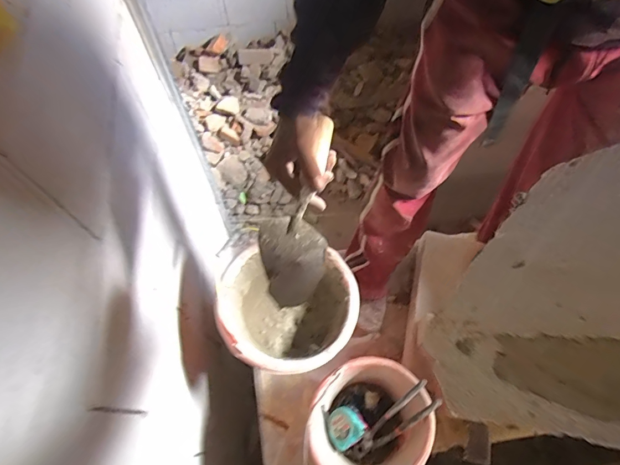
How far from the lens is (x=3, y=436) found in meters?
0.34

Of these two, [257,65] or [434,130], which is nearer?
[434,130]

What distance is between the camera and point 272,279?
431mm

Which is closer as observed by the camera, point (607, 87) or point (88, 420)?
point (88, 420)

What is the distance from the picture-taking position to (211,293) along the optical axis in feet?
3.85

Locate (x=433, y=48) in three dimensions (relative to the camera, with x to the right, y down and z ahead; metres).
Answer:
(0.165, -0.245, 0.534)

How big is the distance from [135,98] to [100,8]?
171mm

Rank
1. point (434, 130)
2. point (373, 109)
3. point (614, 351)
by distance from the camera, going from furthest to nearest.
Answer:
point (373, 109) → point (434, 130) → point (614, 351)

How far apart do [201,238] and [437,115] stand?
1218 millimetres

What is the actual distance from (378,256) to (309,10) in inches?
21.36

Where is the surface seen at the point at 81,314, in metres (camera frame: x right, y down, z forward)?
(-0.285, 0.102, 0.495)

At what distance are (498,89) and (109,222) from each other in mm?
584

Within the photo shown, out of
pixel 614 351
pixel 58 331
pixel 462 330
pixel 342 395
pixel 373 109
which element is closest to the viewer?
pixel 614 351

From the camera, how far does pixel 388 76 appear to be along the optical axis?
7.366ft

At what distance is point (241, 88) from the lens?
246.4cm

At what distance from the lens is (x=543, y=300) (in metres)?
0.25

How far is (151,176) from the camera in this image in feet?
2.80

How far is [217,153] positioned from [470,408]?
1.93 m

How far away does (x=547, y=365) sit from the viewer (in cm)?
22.8

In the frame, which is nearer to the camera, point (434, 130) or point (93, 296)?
point (93, 296)

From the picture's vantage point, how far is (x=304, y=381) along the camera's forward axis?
957 millimetres

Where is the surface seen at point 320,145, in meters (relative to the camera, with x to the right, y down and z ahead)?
(0.016, -0.122, 0.560)

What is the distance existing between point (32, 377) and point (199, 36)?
8.152 ft
